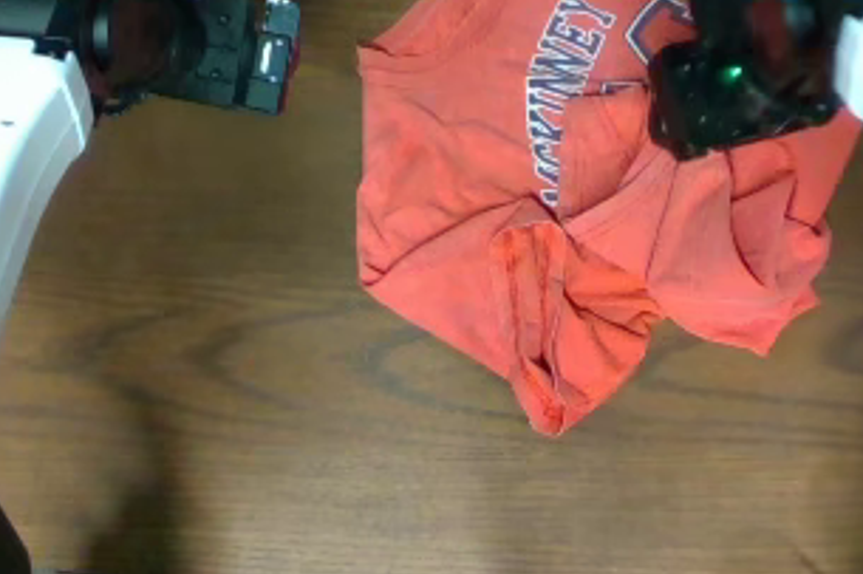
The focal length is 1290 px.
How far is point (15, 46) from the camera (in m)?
0.526
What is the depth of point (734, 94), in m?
0.735
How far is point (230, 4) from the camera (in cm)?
71.4
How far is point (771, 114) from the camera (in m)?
0.730
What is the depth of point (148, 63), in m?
0.670
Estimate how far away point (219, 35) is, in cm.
71.6
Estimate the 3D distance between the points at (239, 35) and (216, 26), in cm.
1.4
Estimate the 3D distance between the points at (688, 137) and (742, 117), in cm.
3.3
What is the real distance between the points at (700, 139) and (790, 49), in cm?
14.0
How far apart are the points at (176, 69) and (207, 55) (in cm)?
2.1
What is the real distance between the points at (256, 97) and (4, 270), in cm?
25.8
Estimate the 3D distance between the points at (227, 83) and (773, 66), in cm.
29.7
